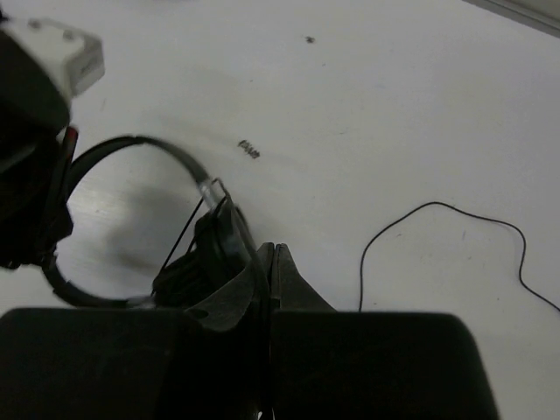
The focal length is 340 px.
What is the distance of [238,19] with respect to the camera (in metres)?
0.433

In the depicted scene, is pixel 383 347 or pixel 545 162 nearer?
pixel 383 347

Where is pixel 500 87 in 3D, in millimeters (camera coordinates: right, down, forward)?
(293, -164, 466)

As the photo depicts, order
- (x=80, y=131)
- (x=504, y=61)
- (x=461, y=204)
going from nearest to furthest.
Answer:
(x=80, y=131)
(x=461, y=204)
(x=504, y=61)

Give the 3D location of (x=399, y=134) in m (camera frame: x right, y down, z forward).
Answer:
(0.142, -0.093, 0.435)

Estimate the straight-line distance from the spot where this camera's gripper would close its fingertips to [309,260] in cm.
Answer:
25.2

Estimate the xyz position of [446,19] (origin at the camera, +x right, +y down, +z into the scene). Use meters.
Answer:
(0.221, -0.261, 0.473)

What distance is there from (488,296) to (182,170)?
0.397 metres

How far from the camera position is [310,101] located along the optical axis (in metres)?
0.427

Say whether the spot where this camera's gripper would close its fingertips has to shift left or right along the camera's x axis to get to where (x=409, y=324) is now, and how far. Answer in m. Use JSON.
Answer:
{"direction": "right", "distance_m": 0.018}

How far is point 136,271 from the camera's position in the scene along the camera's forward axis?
369 millimetres

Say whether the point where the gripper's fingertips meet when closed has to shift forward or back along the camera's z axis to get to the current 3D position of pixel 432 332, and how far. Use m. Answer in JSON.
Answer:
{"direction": "back", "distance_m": 0.117}

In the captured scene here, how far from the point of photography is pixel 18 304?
349 mm

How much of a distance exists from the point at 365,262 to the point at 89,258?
0.306 m

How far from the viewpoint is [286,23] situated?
0.440 m

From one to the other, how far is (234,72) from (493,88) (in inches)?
13.77

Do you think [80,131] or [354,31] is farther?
[354,31]

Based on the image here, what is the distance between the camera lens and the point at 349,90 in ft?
1.431

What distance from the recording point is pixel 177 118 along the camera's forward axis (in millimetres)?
402

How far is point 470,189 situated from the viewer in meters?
0.436

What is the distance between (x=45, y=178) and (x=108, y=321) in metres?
0.220

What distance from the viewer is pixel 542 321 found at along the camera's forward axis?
420 millimetres

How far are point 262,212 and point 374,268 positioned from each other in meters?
0.147

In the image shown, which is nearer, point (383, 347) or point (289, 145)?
point (383, 347)

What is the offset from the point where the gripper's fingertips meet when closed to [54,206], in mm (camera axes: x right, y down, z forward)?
(-148, -19, 75)

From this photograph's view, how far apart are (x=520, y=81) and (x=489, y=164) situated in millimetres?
135

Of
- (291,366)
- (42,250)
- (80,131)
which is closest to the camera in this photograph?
(291,366)
